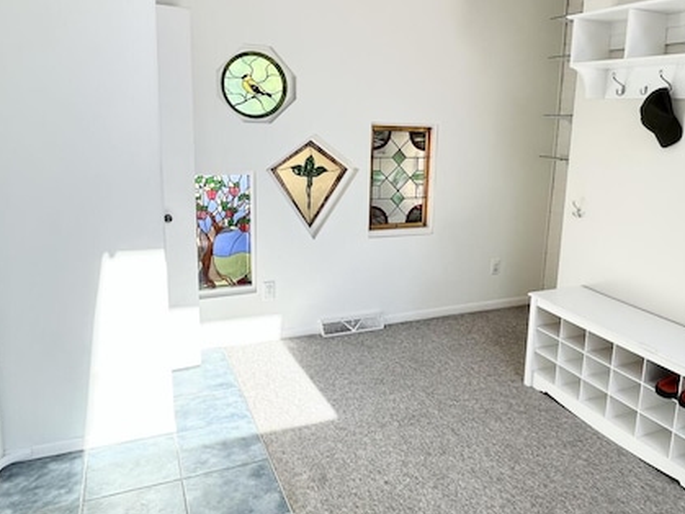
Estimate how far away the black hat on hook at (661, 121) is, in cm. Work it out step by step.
Opposite edges: (650, 91), (669, 148)
True size ≈ 29.6 cm
Apparent size = √((669 - 650)² + (148 - 91)²) = 60 px
Focal length ≈ 590 px
Distance = focal length · true size / apparent size = 590 · 29.6 / 60 = 291.1 cm
